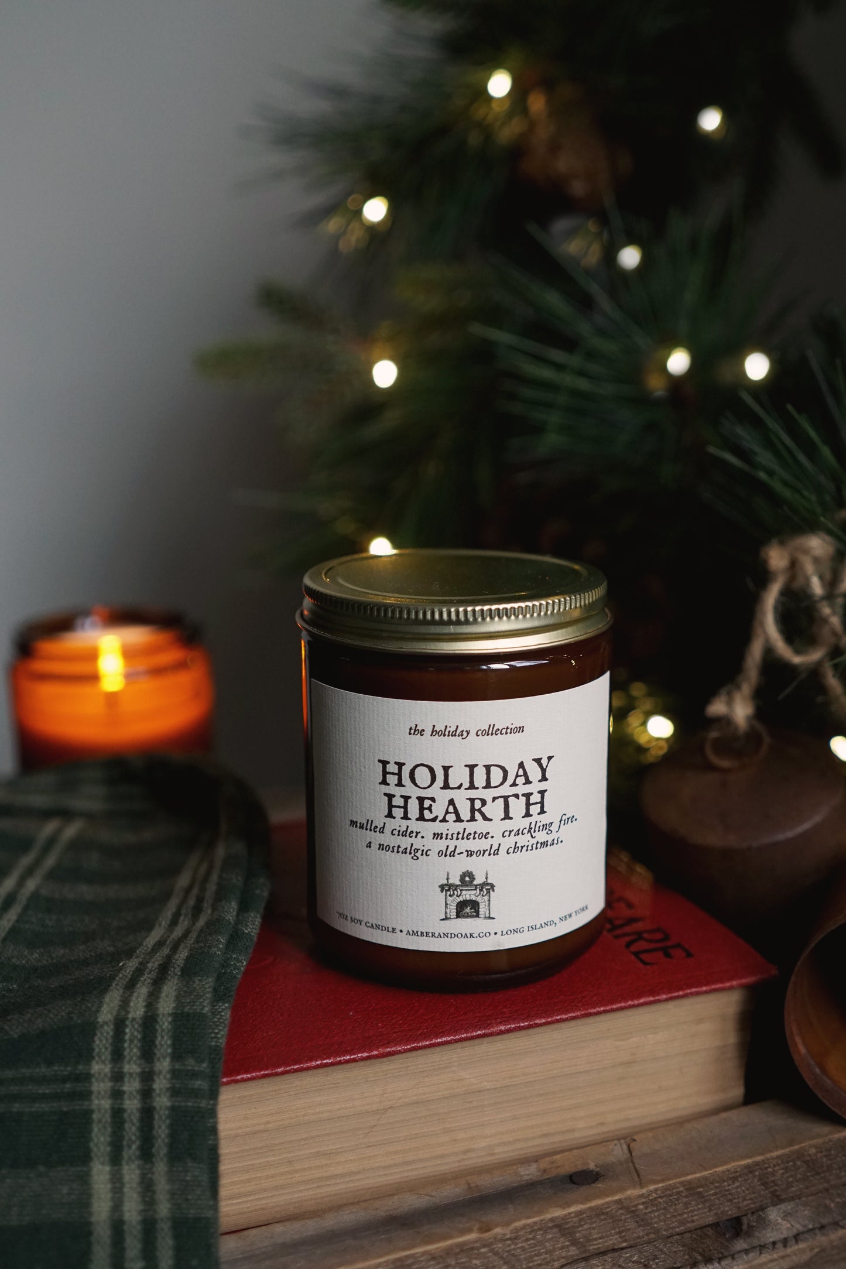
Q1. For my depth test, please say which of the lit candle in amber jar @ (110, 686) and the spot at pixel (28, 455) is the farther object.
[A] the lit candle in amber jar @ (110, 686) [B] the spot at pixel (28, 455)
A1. [B] the spot at pixel (28, 455)

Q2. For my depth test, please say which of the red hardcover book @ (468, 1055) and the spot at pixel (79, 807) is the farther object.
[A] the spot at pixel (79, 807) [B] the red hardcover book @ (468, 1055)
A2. [A] the spot at pixel (79, 807)

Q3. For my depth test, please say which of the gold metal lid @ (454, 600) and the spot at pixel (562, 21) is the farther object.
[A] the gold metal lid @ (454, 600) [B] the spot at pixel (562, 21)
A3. [B] the spot at pixel (562, 21)

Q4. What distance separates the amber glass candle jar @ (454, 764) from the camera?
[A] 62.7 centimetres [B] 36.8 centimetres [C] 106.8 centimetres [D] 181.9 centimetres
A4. [B] 36.8 centimetres

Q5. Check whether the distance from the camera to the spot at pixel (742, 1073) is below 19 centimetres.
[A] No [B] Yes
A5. [A] No

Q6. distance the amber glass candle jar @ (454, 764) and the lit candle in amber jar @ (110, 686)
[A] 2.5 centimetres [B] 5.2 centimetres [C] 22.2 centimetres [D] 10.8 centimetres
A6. [C] 22.2 centimetres

